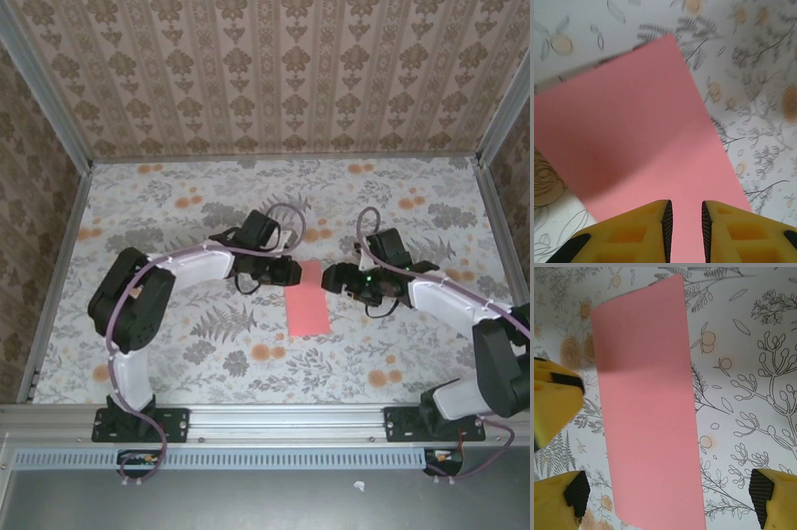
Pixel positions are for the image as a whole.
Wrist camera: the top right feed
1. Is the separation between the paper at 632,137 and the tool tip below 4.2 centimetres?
no
